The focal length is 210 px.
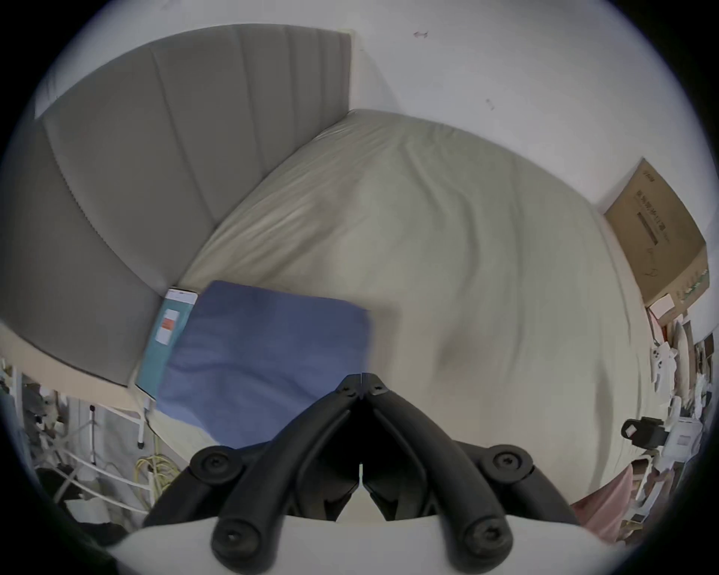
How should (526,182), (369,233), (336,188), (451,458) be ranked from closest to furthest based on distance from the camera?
(451,458)
(369,233)
(336,188)
(526,182)

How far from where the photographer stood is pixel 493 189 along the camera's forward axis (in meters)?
0.432

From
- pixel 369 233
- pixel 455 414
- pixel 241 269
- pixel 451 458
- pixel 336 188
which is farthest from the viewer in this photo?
pixel 336 188

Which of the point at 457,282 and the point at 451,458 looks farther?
the point at 457,282

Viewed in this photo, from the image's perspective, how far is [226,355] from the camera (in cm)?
18.7

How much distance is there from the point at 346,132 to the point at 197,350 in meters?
0.647

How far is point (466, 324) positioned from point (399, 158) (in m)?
0.412

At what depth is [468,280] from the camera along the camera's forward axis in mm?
290

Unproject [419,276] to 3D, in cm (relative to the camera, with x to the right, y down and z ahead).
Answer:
(8.3, -1.7, 28.6)

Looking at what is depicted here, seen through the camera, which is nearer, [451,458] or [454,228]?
[451,458]

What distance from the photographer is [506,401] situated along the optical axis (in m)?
0.206

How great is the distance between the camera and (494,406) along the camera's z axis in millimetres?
204

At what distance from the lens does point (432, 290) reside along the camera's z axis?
0.909ft

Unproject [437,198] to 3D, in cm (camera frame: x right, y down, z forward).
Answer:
(15.3, -17.8, 37.9)

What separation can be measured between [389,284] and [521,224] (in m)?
0.369

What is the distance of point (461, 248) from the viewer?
318 millimetres

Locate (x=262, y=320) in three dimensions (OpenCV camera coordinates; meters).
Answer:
(-0.102, 0.034, 0.209)

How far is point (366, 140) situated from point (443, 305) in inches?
19.53

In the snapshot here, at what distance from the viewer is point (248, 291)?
8.87 inches

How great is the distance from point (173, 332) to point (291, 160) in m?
0.431

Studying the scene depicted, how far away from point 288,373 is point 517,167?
36.14 inches

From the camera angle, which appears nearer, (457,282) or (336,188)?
(457,282)

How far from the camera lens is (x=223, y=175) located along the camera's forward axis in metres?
0.290
